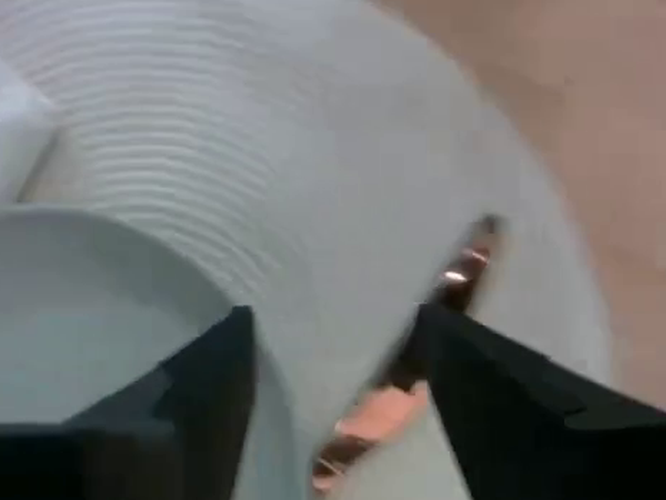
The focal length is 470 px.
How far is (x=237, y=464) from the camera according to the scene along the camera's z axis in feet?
0.285

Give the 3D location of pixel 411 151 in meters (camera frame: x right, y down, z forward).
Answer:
(0.031, -0.039, 0.184)

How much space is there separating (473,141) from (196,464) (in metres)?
0.157

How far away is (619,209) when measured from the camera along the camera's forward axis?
0.179m

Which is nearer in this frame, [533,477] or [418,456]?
[533,477]

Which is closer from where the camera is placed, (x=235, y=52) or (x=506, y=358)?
(x=506, y=358)

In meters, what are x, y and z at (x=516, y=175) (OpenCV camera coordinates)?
(0.070, -0.029, 0.181)

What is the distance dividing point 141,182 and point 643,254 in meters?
0.198

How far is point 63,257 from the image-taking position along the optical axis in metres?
0.185

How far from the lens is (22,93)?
0.614 ft

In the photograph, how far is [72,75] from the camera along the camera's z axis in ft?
0.633

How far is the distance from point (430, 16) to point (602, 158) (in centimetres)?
8.6

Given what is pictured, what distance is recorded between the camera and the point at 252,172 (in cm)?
18.7

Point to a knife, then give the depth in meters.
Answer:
(406, 387), 0.182 meters

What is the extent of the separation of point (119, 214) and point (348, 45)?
0.116m

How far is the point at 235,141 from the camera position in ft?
0.617

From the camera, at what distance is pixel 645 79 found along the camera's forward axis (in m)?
0.179
